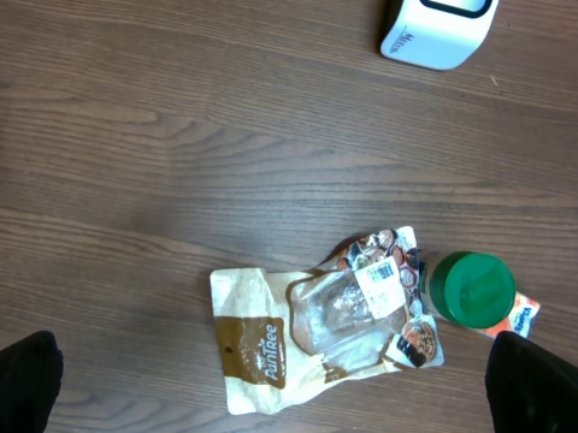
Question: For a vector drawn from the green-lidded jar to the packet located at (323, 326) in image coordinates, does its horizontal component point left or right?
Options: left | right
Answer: left

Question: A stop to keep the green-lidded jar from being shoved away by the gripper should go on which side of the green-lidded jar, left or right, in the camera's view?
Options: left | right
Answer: right

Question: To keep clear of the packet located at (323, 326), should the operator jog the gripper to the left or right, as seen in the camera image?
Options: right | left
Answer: left

